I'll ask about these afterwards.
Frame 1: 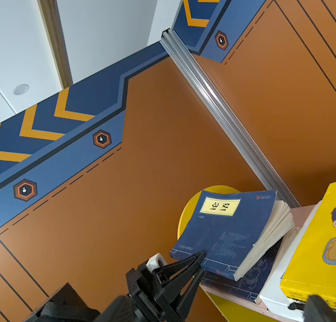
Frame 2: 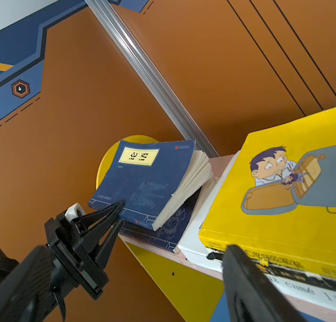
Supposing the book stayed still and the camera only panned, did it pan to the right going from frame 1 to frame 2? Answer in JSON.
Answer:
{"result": "yes"}
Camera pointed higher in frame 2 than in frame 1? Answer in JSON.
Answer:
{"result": "no"}
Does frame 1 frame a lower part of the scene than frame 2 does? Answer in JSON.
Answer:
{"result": "no"}
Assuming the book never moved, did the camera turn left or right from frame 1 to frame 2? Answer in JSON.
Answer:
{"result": "right"}
